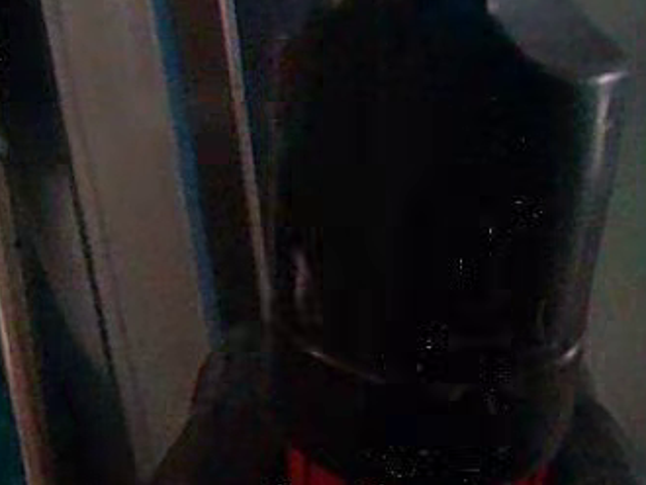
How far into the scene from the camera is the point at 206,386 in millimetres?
73

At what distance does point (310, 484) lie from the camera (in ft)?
0.196

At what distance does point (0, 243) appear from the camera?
18.20 inches

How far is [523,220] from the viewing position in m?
0.052

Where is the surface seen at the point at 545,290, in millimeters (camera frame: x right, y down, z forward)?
(15, 3, 54)

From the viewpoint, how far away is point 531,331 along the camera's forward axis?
0.177 feet

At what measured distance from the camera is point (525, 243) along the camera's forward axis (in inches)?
2.07

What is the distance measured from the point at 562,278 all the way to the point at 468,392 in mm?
10

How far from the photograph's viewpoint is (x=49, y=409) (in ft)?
1.672

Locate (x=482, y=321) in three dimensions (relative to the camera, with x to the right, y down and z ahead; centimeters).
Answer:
(1.1, 0.5, 5.3)

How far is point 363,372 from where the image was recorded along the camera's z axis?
54 millimetres

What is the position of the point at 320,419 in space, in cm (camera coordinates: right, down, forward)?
(0.0, 1.3, 5.7)

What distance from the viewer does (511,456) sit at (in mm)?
56
